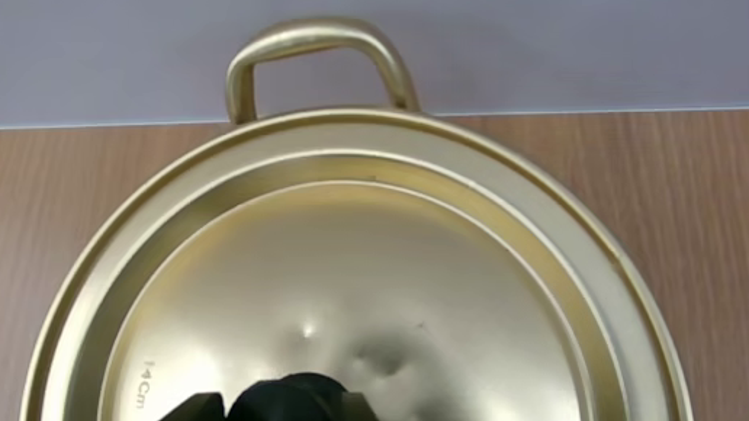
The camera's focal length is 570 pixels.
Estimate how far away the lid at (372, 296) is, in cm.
15.1
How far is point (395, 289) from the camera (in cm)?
14.8
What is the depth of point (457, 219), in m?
0.15
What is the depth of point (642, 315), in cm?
12.9
